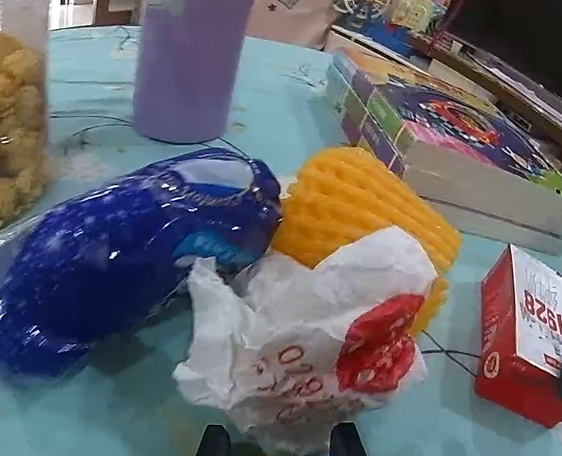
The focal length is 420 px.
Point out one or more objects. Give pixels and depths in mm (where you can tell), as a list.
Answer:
- crumpled white paper wrapper (308, 341): 94 mm
- yellow foam fruit net (362, 205)
- shiny blue plastic bag (124, 260): 102 mm
- purple tumbler (199, 2): 187 mm

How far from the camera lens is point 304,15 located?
70.02 inches

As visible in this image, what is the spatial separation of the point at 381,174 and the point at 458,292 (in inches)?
3.49

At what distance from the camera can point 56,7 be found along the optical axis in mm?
2630

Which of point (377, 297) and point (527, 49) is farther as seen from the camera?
point (527, 49)

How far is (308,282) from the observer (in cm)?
10.8

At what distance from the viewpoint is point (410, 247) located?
108 mm

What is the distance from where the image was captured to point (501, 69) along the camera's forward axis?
1.443 metres

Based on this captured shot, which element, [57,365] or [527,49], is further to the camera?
[527,49]

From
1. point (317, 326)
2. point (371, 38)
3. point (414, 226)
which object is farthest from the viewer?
point (371, 38)

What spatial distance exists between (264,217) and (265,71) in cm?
31.2

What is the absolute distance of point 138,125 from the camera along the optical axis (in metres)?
0.242

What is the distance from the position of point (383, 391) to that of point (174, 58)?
0.188m

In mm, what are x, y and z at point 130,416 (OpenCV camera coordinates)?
(-49, 58, 118)

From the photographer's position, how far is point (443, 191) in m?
0.232

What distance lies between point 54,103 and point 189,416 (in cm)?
26.4

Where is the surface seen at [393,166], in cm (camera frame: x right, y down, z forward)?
(6.4, -3.7, 23.6)

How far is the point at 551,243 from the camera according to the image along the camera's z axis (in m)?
0.273
